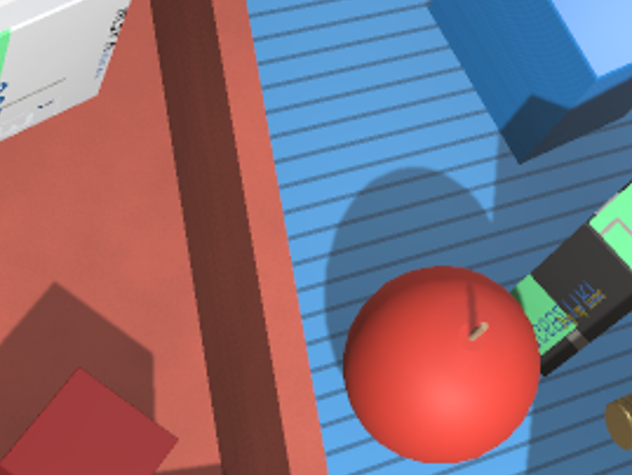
pixel column 219, row 50 distance from lens (centimetres): 49.2
pixel column 132, row 69 distance from viewpoint (centimetres): 56.3
real distance pixel column 447, row 431 to pixel column 219, row 50 (centimetres): 12.8
pixel column 562, row 266 depth estimate (centimetres): 51.4
